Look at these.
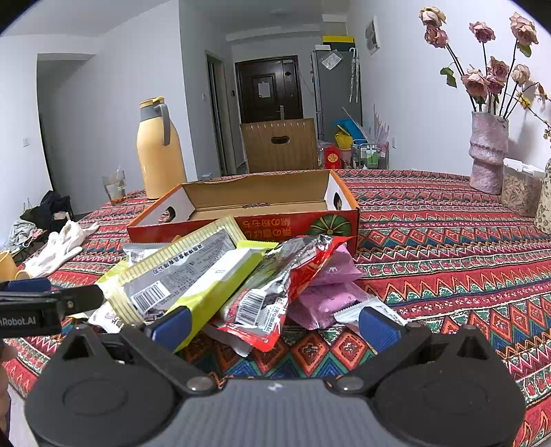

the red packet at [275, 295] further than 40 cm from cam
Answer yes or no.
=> No
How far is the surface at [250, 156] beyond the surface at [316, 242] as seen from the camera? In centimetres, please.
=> 100.7
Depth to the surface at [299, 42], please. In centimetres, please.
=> 350.9
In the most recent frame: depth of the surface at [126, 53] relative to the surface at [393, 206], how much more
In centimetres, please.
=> 153.4
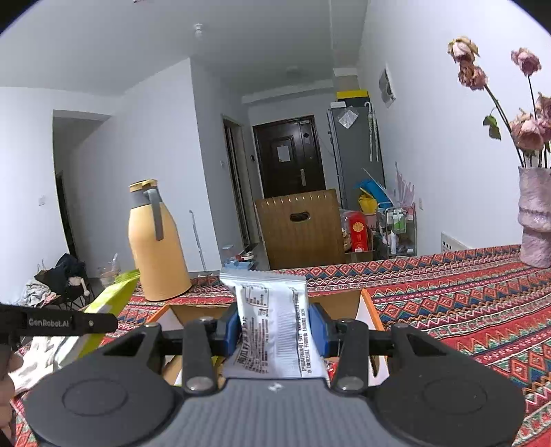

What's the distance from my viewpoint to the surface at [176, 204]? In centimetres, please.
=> 281.7
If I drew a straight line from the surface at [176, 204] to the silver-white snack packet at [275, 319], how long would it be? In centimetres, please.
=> 299.7
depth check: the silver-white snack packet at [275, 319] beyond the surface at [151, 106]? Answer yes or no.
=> No
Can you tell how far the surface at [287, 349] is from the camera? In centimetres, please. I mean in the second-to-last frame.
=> 21.5
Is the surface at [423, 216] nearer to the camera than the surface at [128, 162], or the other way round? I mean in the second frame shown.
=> surface at [423, 216]
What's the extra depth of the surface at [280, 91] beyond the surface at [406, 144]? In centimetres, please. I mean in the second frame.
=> 223.4
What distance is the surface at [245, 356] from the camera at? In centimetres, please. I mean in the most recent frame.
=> 10.4
